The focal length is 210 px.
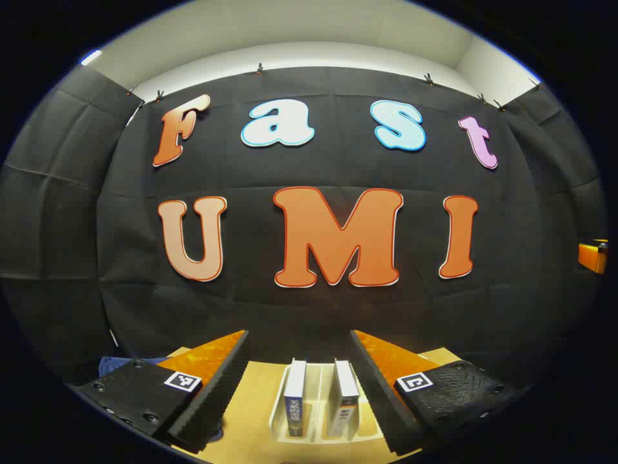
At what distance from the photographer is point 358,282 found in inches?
19.10

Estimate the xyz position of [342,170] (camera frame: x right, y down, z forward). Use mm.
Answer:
(87, -176, 496)

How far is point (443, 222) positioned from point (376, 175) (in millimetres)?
239

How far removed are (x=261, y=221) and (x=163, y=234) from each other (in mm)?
338

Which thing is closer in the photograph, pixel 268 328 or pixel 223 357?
pixel 223 357

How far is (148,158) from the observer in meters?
0.53

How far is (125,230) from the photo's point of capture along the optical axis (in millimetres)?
473

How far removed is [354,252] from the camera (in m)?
0.49

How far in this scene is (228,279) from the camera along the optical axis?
520mm

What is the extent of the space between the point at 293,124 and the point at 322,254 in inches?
16.00

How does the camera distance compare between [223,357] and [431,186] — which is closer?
[223,357]

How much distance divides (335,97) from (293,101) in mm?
124

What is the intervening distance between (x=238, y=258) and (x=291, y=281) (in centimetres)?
15.9

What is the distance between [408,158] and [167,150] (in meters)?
0.75

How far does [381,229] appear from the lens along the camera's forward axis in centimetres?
48.9

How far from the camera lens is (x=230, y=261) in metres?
0.52

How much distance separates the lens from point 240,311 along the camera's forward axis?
52.0 centimetres

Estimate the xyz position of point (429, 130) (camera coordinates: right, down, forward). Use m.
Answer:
(0.373, -0.350, 0.479)

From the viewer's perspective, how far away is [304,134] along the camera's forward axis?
49.9 cm

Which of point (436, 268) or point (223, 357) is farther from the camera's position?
point (436, 268)

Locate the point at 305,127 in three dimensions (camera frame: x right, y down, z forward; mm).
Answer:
(-6, -323, 499)
